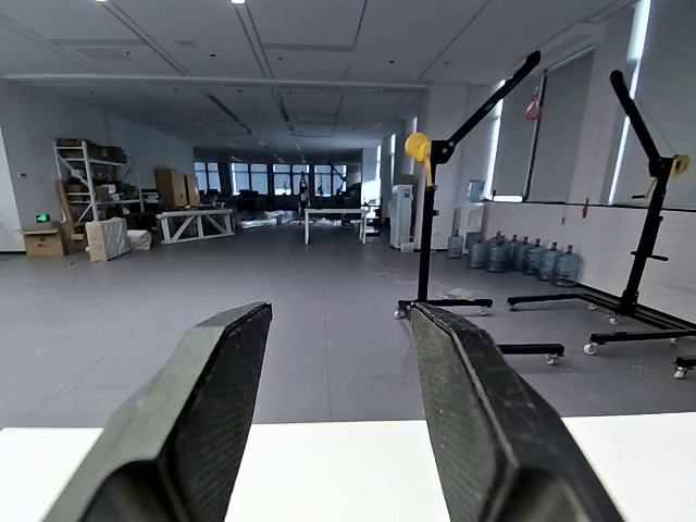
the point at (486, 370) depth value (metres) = 0.064
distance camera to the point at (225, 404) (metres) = 0.069
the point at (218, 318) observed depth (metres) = 0.079
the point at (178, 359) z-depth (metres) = 0.066
